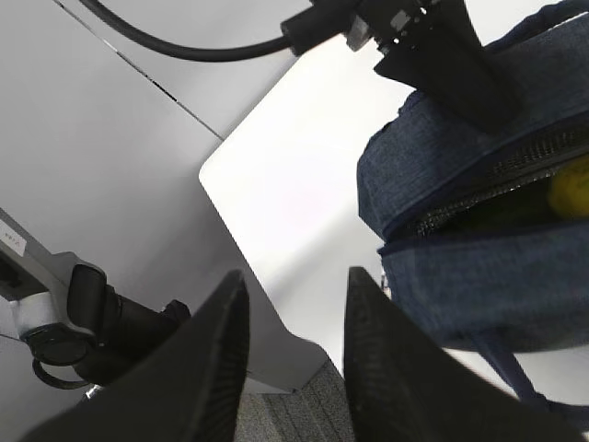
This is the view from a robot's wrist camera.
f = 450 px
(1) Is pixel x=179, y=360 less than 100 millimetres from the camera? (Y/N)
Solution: Y.
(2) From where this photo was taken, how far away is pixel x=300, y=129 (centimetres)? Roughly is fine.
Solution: Approx. 69 centimetres.
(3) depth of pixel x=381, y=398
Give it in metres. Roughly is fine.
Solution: Approx. 0.08 metres.
